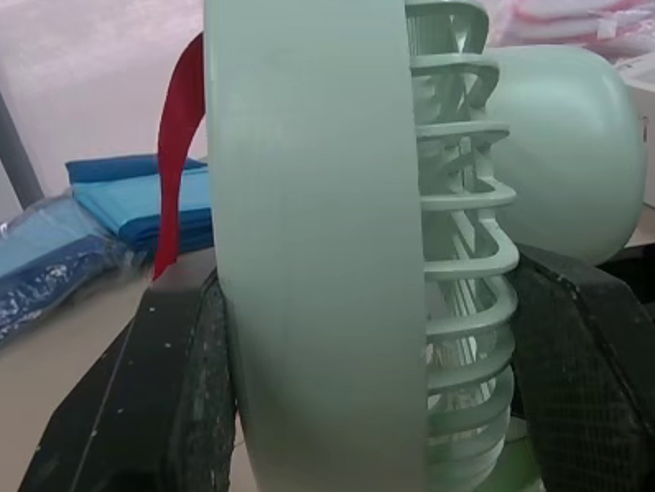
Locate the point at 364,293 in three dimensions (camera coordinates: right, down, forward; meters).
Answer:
(0.004, 0.005, 0.074)

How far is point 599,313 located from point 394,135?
3.0 centimetres

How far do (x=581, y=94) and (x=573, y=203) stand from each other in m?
0.022

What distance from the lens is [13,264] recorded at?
0.440m

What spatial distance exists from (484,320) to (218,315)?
0.112ft

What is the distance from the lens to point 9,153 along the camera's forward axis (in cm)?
66.6

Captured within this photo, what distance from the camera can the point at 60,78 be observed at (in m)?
0.688

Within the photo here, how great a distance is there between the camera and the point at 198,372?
0.067 meters

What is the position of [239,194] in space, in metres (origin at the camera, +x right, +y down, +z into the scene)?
(-0.010, -0.006, 0.074)

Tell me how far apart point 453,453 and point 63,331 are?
15.49 inches

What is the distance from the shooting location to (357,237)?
74 millimetres

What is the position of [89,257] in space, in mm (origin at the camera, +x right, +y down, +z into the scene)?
(-161, 7, 439)

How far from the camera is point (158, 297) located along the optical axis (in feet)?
0.250

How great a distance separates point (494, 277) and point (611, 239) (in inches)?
2.29

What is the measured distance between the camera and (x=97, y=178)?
0.512 m

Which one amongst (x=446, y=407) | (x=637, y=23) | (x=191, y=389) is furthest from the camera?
(x=637, y=23)

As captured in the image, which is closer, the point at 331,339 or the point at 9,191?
the point at 331,339

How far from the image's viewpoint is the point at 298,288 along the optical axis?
0.074m

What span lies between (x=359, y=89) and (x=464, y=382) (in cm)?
4.1

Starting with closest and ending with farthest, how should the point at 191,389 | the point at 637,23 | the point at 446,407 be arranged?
the point at 191,389 < the point at 446,407 < the point at 637,23

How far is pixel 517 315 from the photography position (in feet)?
0.300

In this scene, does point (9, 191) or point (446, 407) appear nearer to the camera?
point (446, 407)
